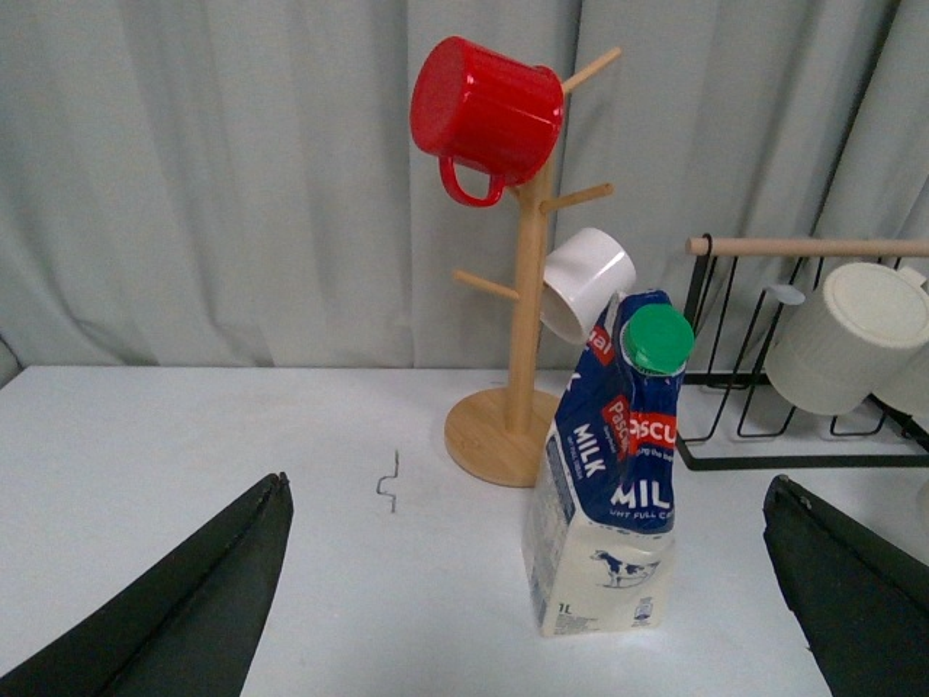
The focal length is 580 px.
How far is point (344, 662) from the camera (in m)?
0.333
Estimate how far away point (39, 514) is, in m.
0.427
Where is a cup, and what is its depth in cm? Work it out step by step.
Pixel: (485, 109)
Endpoints: (455, 199), (505, 57)
Span in pixels = √((505 - 455)² + (199 - 57)²) = 151 px
Real span ≈ 8.2 cm
Depth = focal length × real span / span in pixels = 580 × 8.2 / 151 = 31.5 cm
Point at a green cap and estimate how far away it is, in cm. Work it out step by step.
Pixel: (659, 334)
Endpoints: (627, 323), (688, 353)
Span in pixels = √((688 - 627)² + (353 - 323)²) = 68 px
Real span ≈ 2.9 cm
Depth = focal length × real span / span in pixels = 580 × 2.9 / 68 = 24.7 cm
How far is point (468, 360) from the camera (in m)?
0.593
